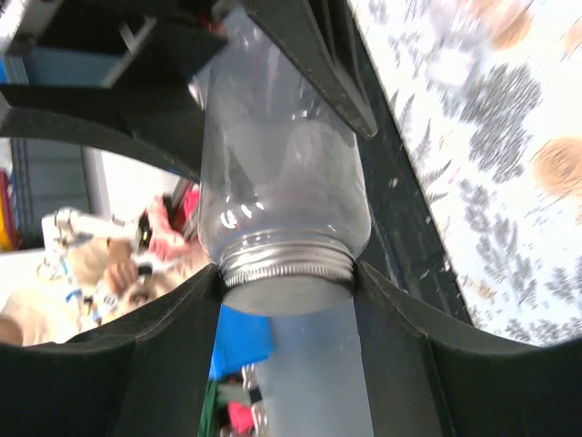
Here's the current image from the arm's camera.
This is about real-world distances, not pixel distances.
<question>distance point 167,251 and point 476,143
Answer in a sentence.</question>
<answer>The distance of point 167,251 from point 476,143 is about 87 cm.</answer>
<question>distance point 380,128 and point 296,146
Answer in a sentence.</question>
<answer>The distance of point 380,128 from point 296,146 is about 25 cm.</answer>
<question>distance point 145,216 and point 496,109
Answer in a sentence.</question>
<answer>The distance of point 145,216 from point 496,109 is about 90 cm.</answer>
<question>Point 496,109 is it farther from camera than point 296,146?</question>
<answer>Yep</answer>
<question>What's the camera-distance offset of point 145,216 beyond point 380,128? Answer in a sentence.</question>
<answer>Along the optical axis, point 145,216 is offset behind point 380,128 by 61 cm.</answer>
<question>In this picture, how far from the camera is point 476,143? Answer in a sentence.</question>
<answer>Point 476,143 appears at a camera distance of 28 cm.</answer>
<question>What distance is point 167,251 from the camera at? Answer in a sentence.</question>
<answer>The scene depth at point 167,251 is 98 cm.</answer>
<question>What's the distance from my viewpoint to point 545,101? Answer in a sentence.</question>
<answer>In camera coordinates, point 545,101 has a depth of 24 cm.</answer>
